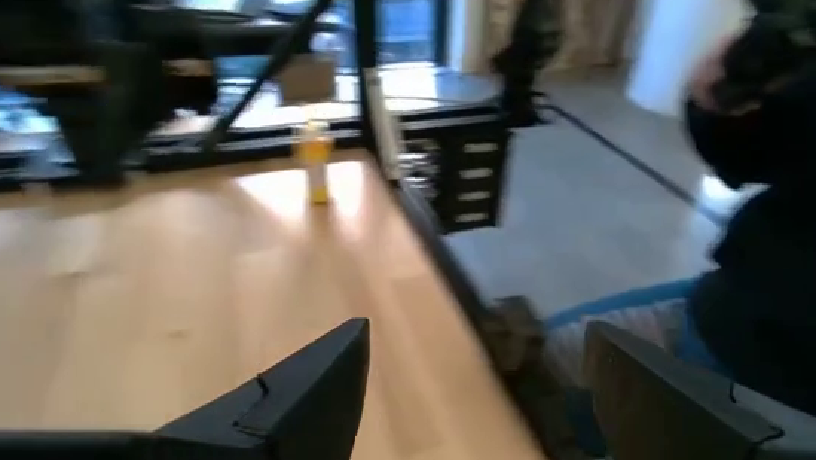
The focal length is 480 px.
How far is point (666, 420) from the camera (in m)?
0.074
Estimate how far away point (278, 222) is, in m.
0.557
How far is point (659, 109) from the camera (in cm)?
327.9
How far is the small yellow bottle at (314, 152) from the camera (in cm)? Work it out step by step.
True span ≈ 10.0 cm
Edge pixels: (314, 119), (314, 203)
Apparent span = 203 − 119 = 84 px
Depth = focal length × true span / apparent span = 480 × 10.0 / 84 = 57.1 cm
